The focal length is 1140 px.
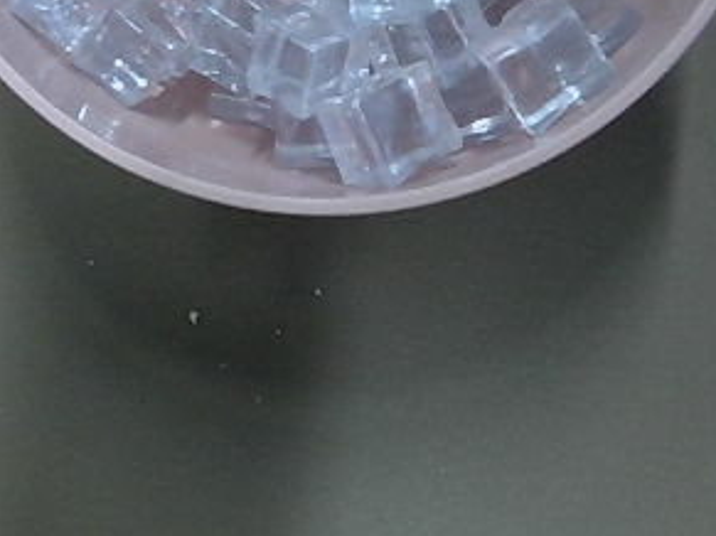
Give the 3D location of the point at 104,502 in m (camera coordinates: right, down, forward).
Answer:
(-0.076, 0.070, 0.349)

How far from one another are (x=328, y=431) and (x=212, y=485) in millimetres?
38

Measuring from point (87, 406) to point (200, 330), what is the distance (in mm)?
42

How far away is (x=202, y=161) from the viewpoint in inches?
10.97

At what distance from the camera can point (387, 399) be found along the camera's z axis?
1.133 ft

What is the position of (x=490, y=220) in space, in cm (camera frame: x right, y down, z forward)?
(4.0, -1.5, 34.4)

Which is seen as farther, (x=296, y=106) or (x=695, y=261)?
(x=695, y=261)

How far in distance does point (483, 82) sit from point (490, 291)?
0.089 metres

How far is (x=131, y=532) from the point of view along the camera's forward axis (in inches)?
13.73

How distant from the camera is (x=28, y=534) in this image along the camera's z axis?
1.149ft

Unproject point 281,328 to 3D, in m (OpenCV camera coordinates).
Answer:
(-0.023, 0.018, 0.347)

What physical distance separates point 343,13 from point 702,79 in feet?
0.428

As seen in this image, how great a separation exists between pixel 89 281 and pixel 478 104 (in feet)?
0.469

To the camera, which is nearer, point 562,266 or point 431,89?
point 431,89

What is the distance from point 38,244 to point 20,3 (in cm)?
9.6

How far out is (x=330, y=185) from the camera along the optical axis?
0.902 feet

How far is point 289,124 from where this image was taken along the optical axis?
0.943 feet

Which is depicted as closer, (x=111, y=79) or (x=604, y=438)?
(x=111, y=79)

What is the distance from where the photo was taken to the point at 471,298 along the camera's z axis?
0.344 meters

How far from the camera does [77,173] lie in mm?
350

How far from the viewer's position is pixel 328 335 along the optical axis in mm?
346
